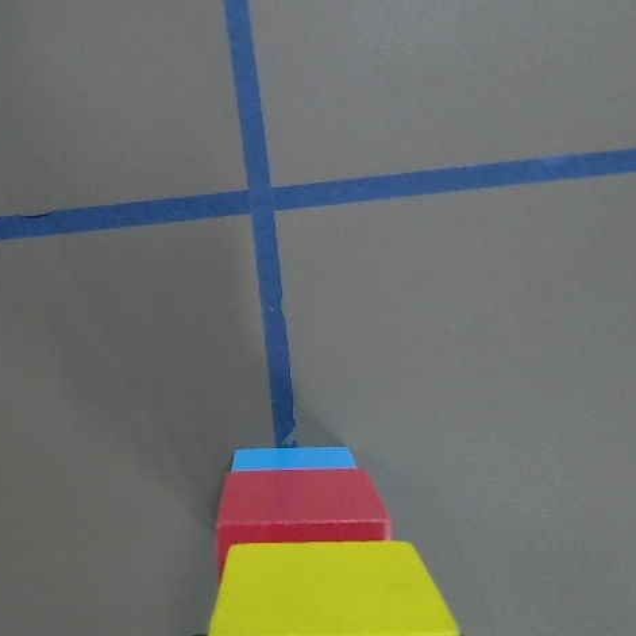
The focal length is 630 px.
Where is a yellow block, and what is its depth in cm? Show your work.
Position in the image: (311, 594)
Endpoints: (219, 594), (440, 594)
Size in the image = 440 − 219 = 221 px
Physical size ≈ 5.1 cm
Distance from the camera = focal length × physical size / size in the image = 630 × 5.1 / 221 = 14.5 cm
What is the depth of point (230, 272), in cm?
27.0
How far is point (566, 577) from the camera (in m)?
0.28
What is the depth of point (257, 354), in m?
0.27
